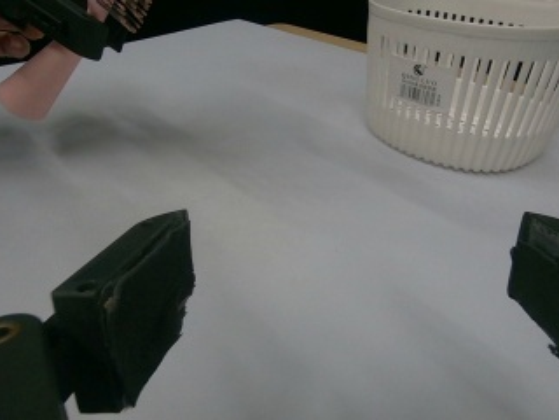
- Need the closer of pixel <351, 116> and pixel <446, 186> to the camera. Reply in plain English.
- That's pixel <446, 186>.
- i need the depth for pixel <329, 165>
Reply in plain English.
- Roughly 28.6 centimetres from the viewpoint.
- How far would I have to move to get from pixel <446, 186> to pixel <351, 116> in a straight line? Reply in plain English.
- 12.7 centimetres or so.
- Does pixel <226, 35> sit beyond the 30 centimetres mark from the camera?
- yes
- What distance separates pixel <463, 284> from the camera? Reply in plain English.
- It's 19.0 centimetres away.
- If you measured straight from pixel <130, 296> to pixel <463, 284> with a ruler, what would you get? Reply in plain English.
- Best guess: 17.4 centimetres.
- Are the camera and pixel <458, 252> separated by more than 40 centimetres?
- no
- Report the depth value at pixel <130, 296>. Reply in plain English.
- About 6.8 centimetres.
